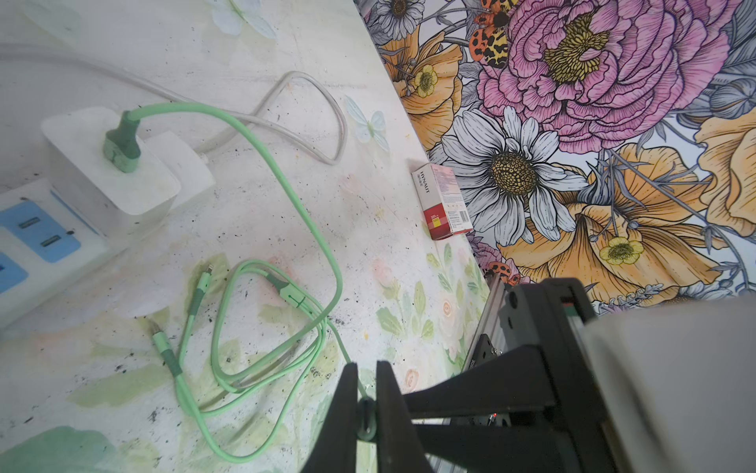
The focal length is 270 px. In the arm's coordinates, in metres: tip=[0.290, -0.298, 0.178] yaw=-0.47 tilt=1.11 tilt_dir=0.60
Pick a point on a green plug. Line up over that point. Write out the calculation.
Green plug: at (122, 150)
Spot straight below the gripper: (218, 369)
Offset right in the image ≈ -0.090 m
Offset up in the image ≈ 0.093 m
Image right, in the arm's axes = (cos(yaw), sin(yaw)) = (cos(-0.47), sin(-0.47)) = (0.892, -0.453)
Image up, in the arm's axes = (-sin(yaw), cos(yaw)) = (0.453, 0.892)
Move = offset right × image right + offset up × image up = -0.090 × (0.892, -0.453) + 0.093 × (0.453, 0.892) = (-0.038, 0.124) m
Target = tip + move = (0.290, -0.298) + (-0.038, 0.124) = (0.252, -0.174) m
Distance to move = √((-0.038)² + 0.124²) = 0.130 m
Lined up before the move (within 0.02 m)? 0.130 ≥ 0.02, so no
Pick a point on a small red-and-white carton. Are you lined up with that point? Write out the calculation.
Small red-and-white carton: at (442, 202)
Spot straight below the gripper: (218, 369)
Offset right in the image ≈ 0.315 m
Offset up in the image ≈ 0.251 m
Image right, in the arm's axes = (cos(yaw), sin(yaw)) = (cos(-0.47), sin(-0.47)) = (0.892, -0.453)
Image up, in the arm's axes = (-sin(yaw), cos(yaw)) = (0.453, 0.892)
Move = offset right × image right + offset up × image up = 0.315 × (0.892, -0.453) + 0.251 × (0.453, 0.892) = (0.395, 0.081) m
Target = tip + move = (0.290, -0.298) + (0.395, 0.081) = (0.685, -0.217) m
Distance to move = √(0.395² + 0.081²) = 0.403 m
Lined up (within 0.02 m)? 0.403 ≥ 0.02, so no
